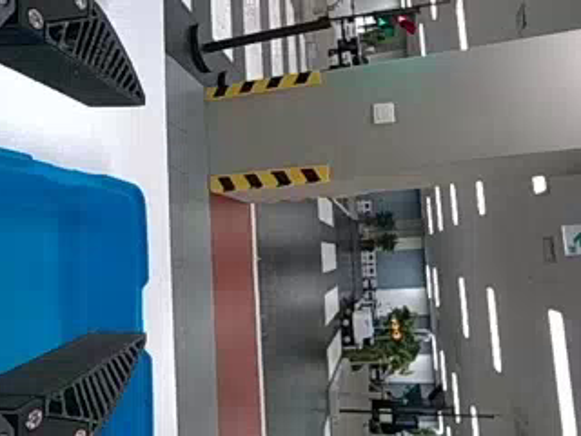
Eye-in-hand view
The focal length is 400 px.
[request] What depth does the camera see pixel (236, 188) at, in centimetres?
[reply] Approximately 257.9 centimetres.
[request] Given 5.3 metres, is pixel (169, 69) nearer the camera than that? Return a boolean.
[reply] True
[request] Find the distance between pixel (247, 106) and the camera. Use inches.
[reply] Approximately 101.7 inches.
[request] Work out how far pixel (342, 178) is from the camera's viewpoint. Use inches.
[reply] Approximately 94.5 inches.
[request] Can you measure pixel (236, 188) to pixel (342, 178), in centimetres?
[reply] Approximately 68.9 centimetres.
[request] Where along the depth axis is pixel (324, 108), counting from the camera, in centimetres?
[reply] Approximately 245.6 centimetres.
